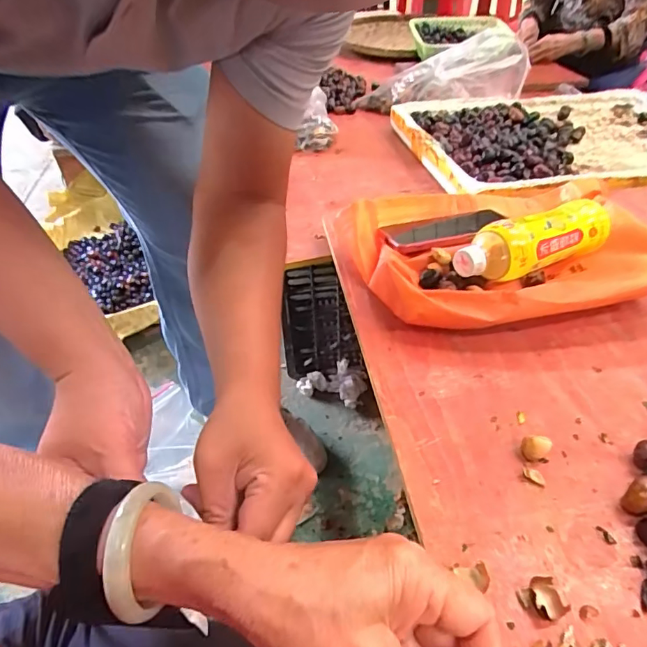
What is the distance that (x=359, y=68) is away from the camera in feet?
4.355

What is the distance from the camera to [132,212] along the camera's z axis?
58.2 centimetres

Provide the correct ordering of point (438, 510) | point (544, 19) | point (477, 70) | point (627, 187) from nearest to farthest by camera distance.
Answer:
point (438, 510) < point (627, 187) < point (477, 70) < point (544, 19)

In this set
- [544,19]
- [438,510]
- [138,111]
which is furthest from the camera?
[544,19]

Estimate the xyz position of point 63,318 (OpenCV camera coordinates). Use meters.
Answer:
(-0.180, -0.003, 0.341)

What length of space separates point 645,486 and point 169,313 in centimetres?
56.7

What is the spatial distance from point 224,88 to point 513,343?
362 millimetres

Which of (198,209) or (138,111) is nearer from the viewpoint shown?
(198,209)

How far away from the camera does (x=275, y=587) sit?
0.208m

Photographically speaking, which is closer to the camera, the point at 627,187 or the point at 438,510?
the point at 438,510

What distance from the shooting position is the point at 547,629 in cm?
30.2

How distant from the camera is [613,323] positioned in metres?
0.516

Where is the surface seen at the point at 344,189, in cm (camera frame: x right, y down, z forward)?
(3.6, -23.0, 84.6)

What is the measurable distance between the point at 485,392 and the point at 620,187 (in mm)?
497

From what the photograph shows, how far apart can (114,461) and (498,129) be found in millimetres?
884

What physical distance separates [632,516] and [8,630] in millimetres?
450

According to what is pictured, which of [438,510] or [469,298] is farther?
[469,298]

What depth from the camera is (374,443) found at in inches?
34.63

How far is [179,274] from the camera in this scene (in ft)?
2.063

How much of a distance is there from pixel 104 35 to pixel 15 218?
0.139 m

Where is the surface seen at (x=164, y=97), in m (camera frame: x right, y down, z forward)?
(-0.167, -0.237, 0.518)

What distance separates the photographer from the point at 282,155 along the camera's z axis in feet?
1.450

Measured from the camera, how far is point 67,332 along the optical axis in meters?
0.339
